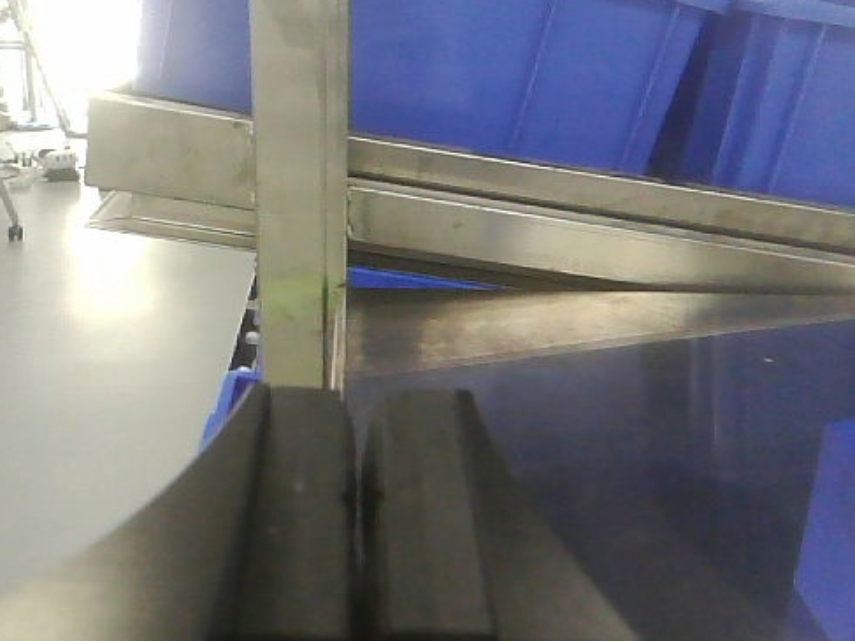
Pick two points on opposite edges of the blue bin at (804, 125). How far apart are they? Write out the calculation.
Actual size ≈ 14.6 cm
Endpoints: (793, 198), (824, 4)
Size in the image = √((824 - 793)² + (198 - 4)²) = 196 px
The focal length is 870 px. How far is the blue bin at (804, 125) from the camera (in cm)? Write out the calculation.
Distance from the camera = focal length × actual size / size in the image = 870 × 14.6 / 196 = 64.8 cm
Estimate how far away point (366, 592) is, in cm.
8.0
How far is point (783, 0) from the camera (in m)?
0.632
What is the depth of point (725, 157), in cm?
68.9
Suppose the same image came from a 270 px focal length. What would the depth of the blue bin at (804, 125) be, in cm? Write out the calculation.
Distance from the camera = focal length × actual size / size in the image = 270 × 14.6 / 196 = 20.1 cm
